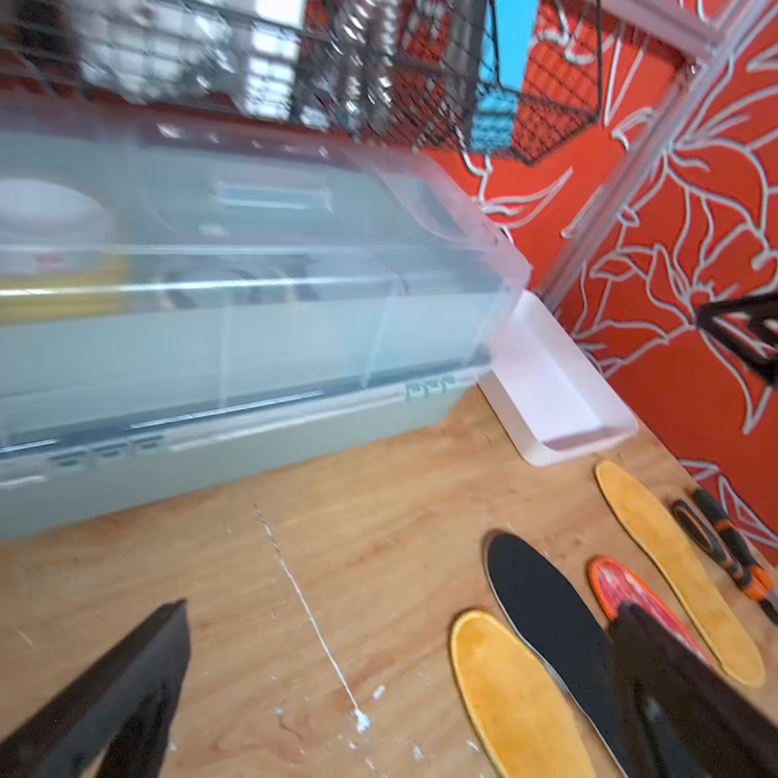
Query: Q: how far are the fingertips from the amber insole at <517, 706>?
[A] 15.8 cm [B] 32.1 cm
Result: B
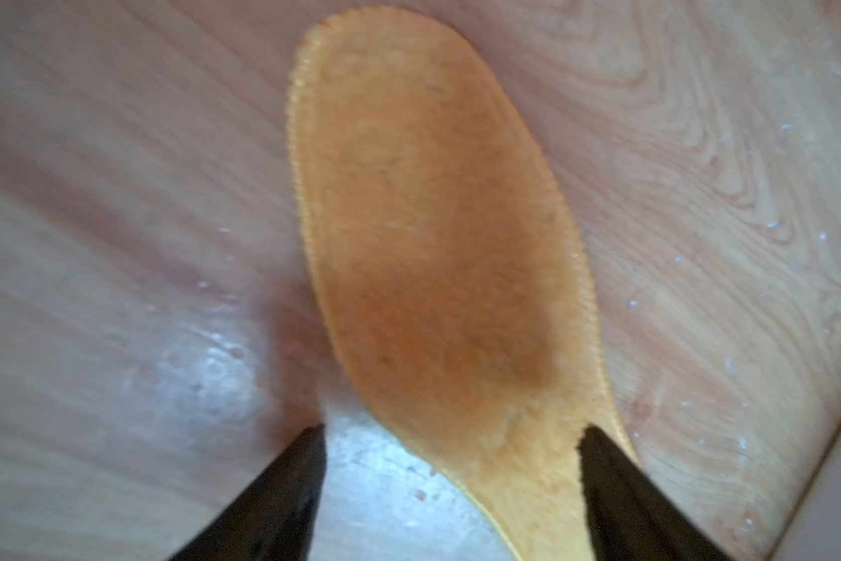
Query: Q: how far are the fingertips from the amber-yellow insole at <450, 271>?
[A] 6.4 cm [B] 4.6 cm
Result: B
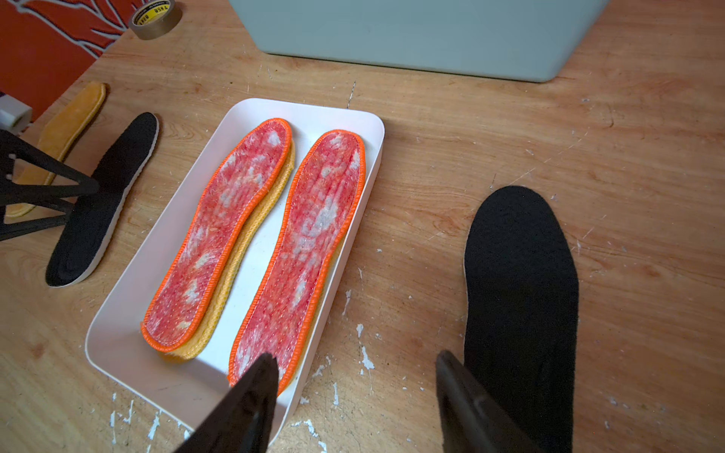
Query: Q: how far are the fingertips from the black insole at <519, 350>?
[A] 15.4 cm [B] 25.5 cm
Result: A
